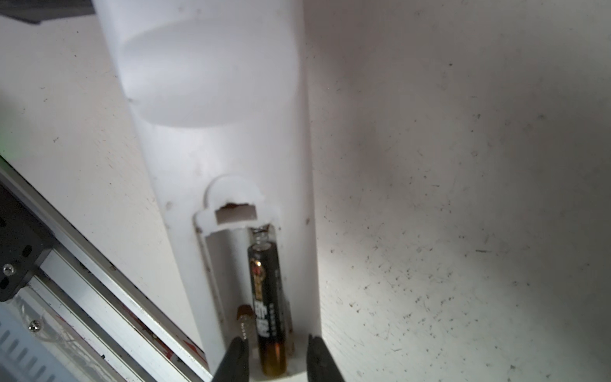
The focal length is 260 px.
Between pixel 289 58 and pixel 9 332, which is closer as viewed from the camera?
pixel 289 58

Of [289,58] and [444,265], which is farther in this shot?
[444,265]

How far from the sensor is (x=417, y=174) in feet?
0.666

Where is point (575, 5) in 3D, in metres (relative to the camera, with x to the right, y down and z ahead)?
(0.179, -0.116, 0.200)

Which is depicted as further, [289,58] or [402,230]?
[402,230]

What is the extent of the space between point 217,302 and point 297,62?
74 mm

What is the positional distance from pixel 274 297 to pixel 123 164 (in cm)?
18.7

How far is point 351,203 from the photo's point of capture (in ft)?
0.667

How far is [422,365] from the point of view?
0.209m

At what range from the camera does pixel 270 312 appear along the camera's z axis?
0.088 meters

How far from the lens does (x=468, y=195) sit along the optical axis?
204 millimetres

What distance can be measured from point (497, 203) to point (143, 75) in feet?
0.756

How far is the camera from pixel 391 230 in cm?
20.4

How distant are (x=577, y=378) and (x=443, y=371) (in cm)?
9.4

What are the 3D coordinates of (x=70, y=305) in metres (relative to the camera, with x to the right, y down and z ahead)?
(-0.207, 0.094, 0.206)

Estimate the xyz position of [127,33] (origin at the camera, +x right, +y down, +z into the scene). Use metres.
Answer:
(-0.041, -0.034, 0.057)

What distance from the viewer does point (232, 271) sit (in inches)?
3.53

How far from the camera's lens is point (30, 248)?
0.197 meters

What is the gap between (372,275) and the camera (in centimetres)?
20.6

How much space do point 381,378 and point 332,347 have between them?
0.145ft

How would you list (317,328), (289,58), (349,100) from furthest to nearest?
1. (349,100)
2. (317,328)
3. (289,58)

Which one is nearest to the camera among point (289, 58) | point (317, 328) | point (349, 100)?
point (289, 58)

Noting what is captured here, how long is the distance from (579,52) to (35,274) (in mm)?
450
